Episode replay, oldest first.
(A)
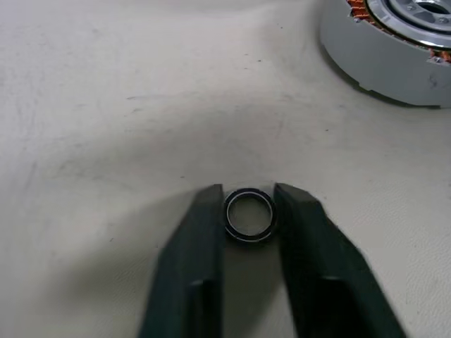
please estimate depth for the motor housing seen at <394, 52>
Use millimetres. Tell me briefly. Close to 105 mm.
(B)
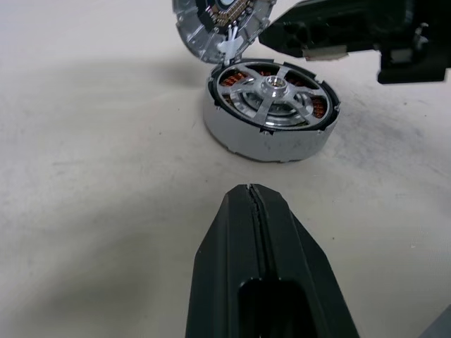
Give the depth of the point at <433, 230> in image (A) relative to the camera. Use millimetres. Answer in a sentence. I'd say 95 mm.
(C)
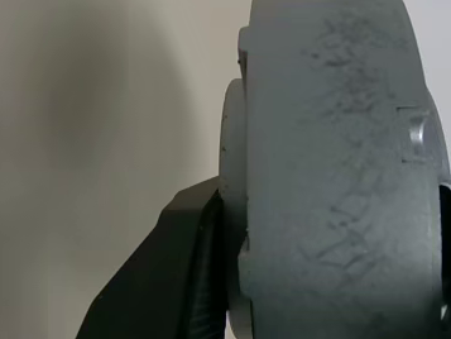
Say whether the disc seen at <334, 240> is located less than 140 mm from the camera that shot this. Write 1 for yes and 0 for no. 1
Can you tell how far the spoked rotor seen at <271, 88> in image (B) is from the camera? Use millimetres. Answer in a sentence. It's roughly 193 mm from the lens.
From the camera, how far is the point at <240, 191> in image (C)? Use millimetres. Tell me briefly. Looks like 81 mm.
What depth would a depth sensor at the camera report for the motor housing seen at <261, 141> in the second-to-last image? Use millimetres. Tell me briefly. Around 164 mm.
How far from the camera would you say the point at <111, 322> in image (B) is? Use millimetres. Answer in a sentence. The point at <111, 322> in image (B) sits about 107 mm away.
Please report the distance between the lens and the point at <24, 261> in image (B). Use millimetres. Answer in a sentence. I'd say 119 mm.
